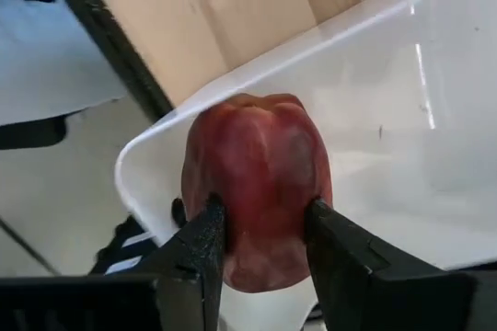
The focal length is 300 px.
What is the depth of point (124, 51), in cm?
18.2
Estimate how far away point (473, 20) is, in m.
0.14
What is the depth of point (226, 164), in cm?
10.5
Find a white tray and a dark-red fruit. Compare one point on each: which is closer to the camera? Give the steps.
White tray: pixel (429, 138), depth ~ 17.7 cm
Dark-red fruit: pixel (259, 165), depth ~ 10.3 cm
Depths: 10.3 < 17.7
Answer: dark-red fruit
